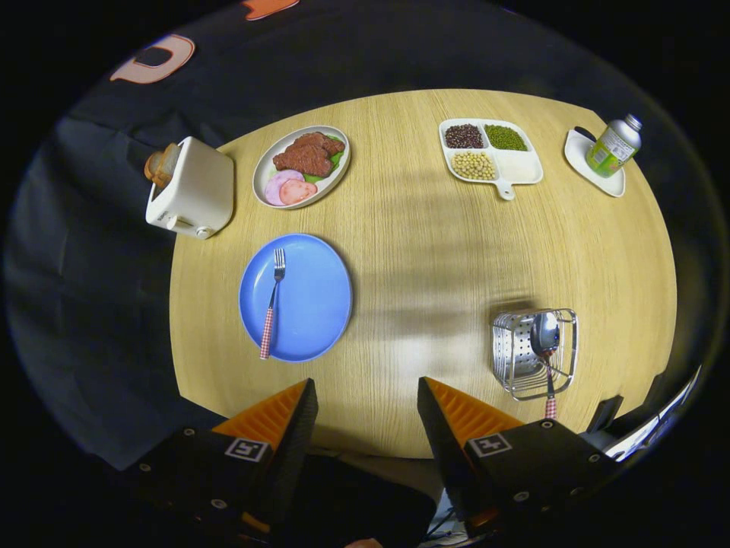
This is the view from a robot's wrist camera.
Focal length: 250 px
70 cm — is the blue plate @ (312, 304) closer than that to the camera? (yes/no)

Yes

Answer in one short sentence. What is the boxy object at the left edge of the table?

It is a white toaster with bread in it.

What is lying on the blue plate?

A fork

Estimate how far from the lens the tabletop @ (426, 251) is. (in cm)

The camera is separated from the tabletop @ (426, 251) by 33.3 cm.

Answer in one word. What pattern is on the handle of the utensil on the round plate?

Checkered

